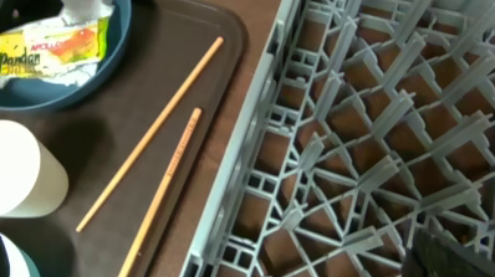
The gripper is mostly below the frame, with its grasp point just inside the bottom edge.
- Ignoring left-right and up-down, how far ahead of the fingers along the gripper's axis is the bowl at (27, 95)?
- approx. 12.9 in
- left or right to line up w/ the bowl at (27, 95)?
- left
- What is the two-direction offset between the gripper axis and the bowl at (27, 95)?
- left 7.3 in and down 3.3 in
